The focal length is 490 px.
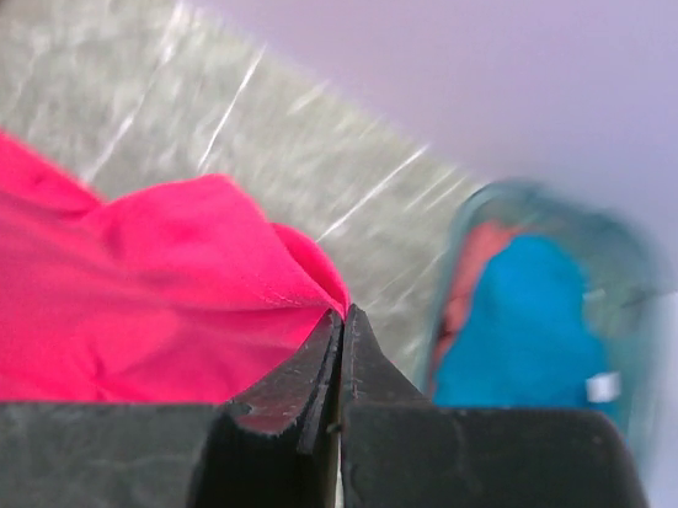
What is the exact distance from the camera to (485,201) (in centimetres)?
51.8

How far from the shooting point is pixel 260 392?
0.084 m

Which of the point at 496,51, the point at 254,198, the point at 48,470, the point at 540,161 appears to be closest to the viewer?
the point at 48,470

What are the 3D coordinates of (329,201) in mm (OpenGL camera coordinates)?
(-11, 64, -586)

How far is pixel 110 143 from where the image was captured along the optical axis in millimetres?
574

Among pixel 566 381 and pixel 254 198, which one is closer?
pixel 566 381

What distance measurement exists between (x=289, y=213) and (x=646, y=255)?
0.414 metres

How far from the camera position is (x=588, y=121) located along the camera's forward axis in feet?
1.478

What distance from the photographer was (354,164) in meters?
0.603

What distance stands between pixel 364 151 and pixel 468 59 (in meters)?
0.179

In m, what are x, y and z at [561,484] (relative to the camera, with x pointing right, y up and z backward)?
(0.014, -0.015, -0.030)

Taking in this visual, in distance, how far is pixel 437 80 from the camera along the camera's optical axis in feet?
1.691

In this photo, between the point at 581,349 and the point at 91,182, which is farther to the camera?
the point at 91,182

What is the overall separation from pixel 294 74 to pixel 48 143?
30.0cm

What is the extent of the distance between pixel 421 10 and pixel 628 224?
12.93 inches

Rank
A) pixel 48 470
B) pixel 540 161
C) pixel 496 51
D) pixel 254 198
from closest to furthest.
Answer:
pixel 48 470
pixel 496 51
pixel 540 161
pixel 254 198

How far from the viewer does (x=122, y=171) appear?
0.567 metres

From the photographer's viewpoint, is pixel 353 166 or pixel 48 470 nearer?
pixel 48 470

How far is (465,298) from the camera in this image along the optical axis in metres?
0.489

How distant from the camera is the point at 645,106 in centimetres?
40.3

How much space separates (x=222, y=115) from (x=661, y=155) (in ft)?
1.574

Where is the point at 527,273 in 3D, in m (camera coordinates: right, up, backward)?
(0.194, -0.020, -0.489)

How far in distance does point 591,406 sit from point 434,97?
366mm
